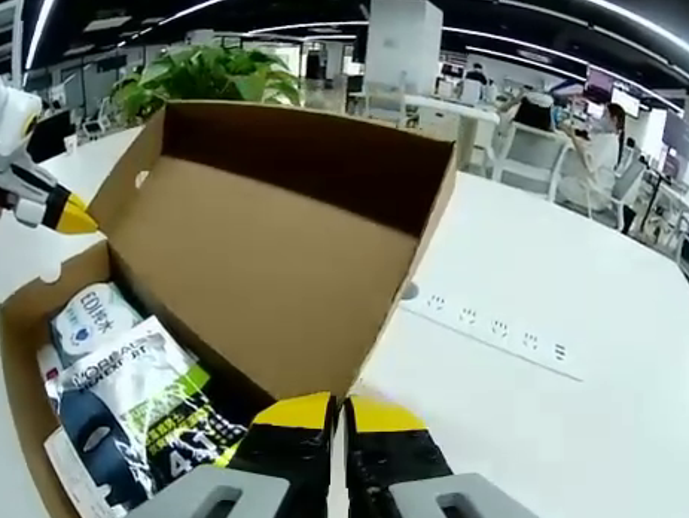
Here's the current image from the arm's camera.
Q: please estimate depth for the pouch located at (139, 402)
Answer in m.
A: 0.156 meters from the camera.
Q: please estimate depth for the white power strip located at (487, 319)
Answer in m.
A: 0.343 meters from the camera.
Q: please estimate depth for the table located at (563, 432)
Answer in m.
A: 0.211 meters from the camera.
Q: please estimate depth for the wipes pack located at (94, 313)
Answer in m.
A: 0.212 meters from the camera.
Q: please estimate depth for point (340, 238)
Answer in m.
A: 0.194 meters from the camera.
Q: please estimate depth for point (264, 143)
Answer in m.
A: 0.232 meters from the camera.
Q: quick q: point (180, 73) under 0.22 meters from the cam? Reply YES or NO.
A: NO.
